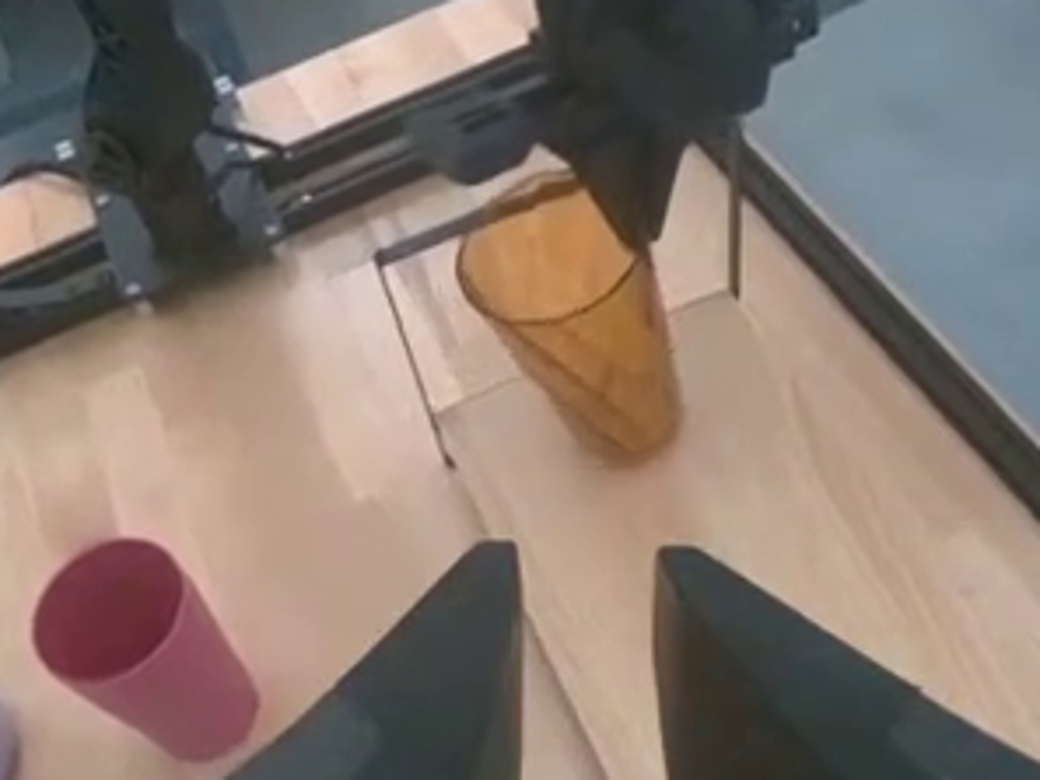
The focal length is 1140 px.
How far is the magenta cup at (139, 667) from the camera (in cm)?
50.4
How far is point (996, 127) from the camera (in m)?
1.892
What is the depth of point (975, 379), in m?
0.680
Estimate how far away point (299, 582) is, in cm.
68.2
